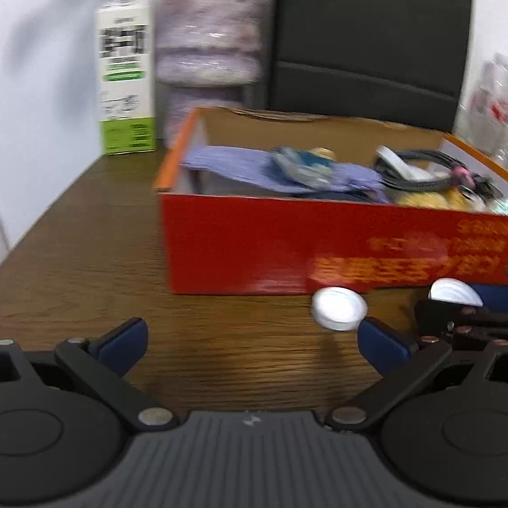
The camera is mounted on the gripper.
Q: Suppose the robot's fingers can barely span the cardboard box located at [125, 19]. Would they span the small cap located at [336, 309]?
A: Yes.
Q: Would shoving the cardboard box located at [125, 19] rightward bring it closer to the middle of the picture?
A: Yes.
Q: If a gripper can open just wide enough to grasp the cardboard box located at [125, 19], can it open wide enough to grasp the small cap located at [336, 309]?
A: Yes.
